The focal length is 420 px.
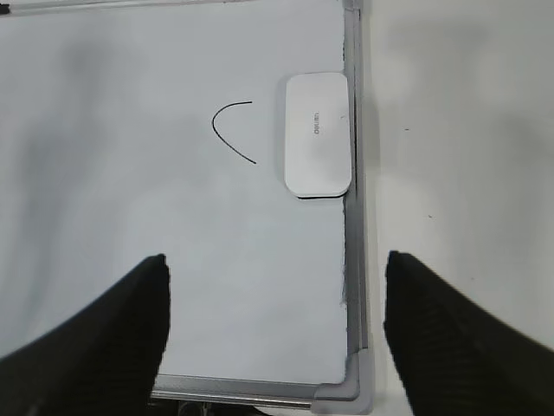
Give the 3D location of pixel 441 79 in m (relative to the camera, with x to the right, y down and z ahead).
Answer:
(0.166, -0.115, 0.437)

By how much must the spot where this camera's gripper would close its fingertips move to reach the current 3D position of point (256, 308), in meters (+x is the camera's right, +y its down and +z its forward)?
(-0.018, 0.076, 0.247)

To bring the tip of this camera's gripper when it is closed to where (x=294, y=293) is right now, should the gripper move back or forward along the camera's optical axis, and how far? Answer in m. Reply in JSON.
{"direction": "forward", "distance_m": 0.248}

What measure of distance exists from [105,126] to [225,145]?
13.8cm

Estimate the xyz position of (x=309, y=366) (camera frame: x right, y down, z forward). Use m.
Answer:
(0.025, 0.140, 0.343)

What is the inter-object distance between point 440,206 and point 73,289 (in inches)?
13.68

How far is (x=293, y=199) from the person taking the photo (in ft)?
1.320

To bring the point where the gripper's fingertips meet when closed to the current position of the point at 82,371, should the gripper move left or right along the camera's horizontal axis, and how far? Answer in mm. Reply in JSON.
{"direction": "left", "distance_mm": 31}

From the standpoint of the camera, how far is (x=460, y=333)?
7.9 cm

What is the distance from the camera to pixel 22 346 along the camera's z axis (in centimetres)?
38.5

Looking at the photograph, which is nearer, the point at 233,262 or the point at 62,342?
the point at 62,342

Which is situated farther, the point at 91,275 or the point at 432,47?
the point at 432,47

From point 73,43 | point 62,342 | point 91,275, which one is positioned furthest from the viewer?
point 73,43

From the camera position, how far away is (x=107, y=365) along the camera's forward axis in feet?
0.263

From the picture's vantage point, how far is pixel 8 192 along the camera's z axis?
1.467 ft

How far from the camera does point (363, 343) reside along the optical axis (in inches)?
13.43

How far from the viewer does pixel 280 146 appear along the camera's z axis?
0.425m

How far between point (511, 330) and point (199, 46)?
0.465m

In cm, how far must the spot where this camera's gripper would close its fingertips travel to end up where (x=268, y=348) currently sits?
25.5

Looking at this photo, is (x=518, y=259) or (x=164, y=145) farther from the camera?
(x=164, y=145)

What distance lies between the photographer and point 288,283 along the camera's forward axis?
373 mm

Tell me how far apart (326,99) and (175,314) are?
0.791 feet

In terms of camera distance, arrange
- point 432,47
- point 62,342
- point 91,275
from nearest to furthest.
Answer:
point 62,342 → point 91,275 → point 432,47

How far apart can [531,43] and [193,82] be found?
1.162 ft

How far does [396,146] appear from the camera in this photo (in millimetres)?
417

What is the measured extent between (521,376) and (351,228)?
1.053 feet

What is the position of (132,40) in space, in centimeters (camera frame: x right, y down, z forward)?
(-17.0, -17.7, 49.9)
